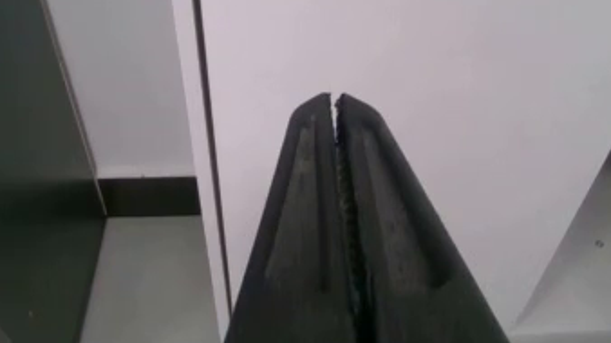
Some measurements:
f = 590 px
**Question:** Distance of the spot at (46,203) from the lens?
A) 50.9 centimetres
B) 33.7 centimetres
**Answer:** A

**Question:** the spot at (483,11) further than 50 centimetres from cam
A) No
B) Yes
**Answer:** A

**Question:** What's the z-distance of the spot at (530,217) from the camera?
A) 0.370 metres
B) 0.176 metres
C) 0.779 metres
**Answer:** A

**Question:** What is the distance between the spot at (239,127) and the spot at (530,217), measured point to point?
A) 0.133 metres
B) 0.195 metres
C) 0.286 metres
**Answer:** B

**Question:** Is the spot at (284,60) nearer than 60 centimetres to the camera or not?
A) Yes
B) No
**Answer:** A

